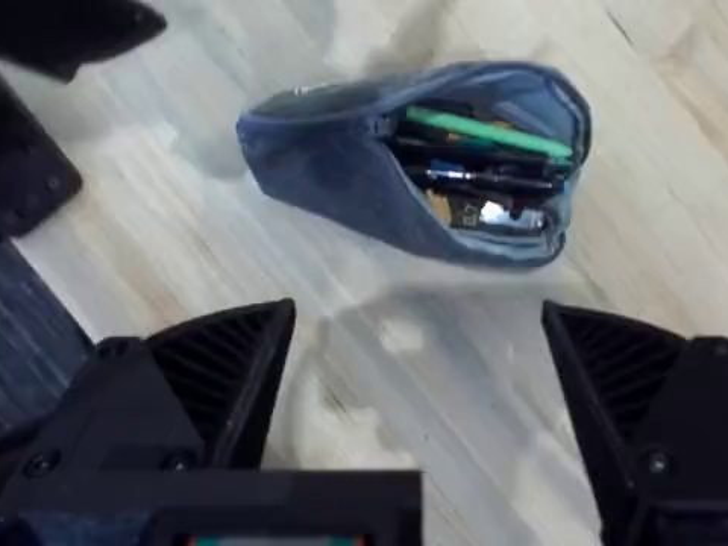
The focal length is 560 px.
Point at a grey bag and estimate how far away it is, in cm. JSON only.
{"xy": [323, 164], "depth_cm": 34.4}
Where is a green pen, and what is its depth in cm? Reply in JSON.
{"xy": [442, 120], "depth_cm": 36.4}
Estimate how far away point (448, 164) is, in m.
0.369
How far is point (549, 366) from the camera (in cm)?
41.2
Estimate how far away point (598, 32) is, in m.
0.408
